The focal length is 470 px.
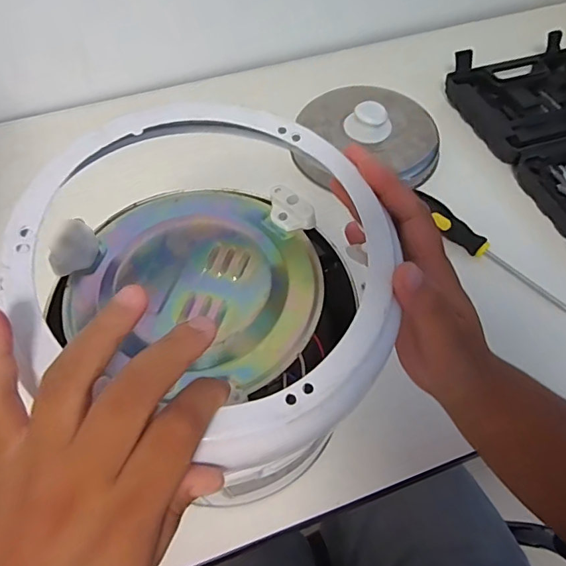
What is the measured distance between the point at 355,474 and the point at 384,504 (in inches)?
7.12

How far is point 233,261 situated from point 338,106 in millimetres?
394

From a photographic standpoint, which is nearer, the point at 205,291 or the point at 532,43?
the point at 205,291

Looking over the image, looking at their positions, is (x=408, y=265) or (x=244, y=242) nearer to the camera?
(x=408, y=265)

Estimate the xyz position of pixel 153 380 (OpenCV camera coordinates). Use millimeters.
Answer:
(-48, 37, 174)

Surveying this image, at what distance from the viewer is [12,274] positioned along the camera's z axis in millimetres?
216

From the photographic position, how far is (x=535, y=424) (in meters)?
0.29

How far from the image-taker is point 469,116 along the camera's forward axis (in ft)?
2.07

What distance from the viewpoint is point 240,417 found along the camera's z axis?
198mm

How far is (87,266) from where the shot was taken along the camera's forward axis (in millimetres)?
303

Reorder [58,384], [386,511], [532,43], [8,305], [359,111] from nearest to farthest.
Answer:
[58,384] < [8,305] < [386,511] < [359,111] < [532,43]

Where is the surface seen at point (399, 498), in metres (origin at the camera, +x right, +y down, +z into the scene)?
(0.129, 0.239, 0.507)

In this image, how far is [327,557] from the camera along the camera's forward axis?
0.61m

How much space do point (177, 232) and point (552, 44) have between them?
677mm

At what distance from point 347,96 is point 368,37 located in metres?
0.75

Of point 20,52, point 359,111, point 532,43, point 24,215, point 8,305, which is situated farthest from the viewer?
point 532,43

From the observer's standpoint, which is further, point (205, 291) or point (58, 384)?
point (205, 291)

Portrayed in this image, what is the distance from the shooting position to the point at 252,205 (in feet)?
1.08

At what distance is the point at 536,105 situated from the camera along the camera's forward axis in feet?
2.10

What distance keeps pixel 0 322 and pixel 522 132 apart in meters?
0.61

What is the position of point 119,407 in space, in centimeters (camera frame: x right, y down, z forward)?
(-5.8, 4.4, 16.5)

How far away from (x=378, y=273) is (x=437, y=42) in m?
0.67

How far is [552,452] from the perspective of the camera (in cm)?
28.6
